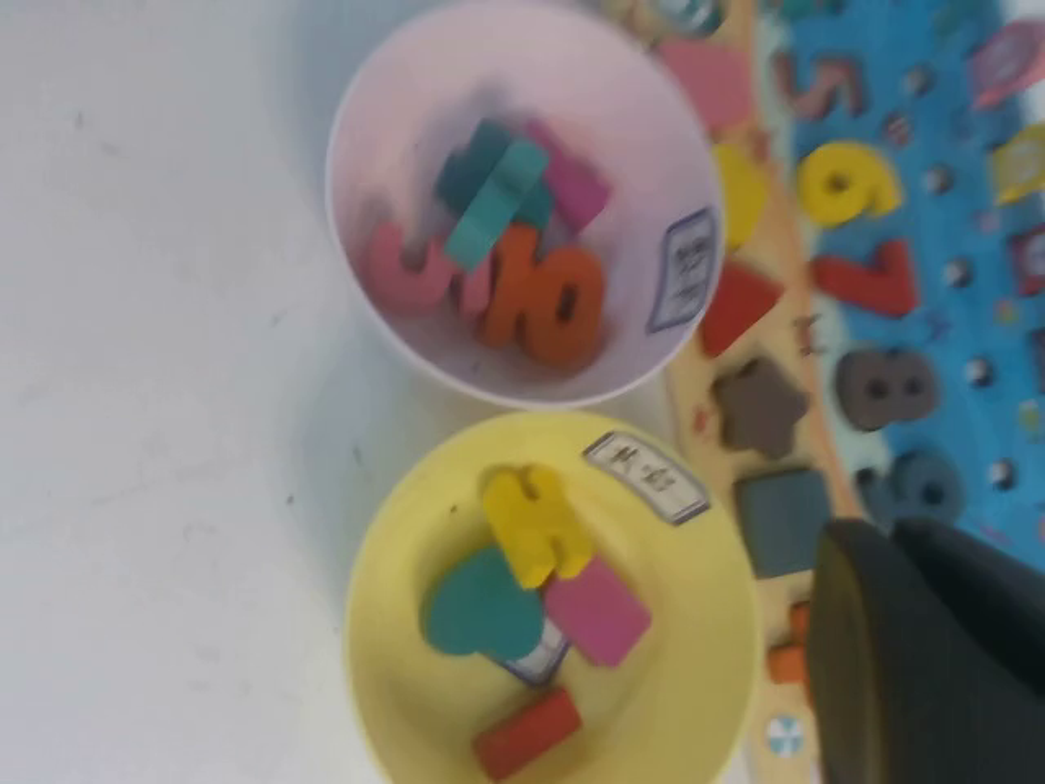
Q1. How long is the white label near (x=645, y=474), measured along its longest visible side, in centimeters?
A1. 3.9

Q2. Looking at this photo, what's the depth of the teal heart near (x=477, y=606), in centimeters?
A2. 29.6

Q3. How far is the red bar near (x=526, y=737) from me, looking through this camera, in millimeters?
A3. 294

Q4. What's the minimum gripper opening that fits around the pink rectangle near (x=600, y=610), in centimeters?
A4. 2.9

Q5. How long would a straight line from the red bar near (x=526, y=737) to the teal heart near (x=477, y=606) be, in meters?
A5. 0.041

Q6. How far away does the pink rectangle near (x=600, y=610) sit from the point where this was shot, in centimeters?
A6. 30.9

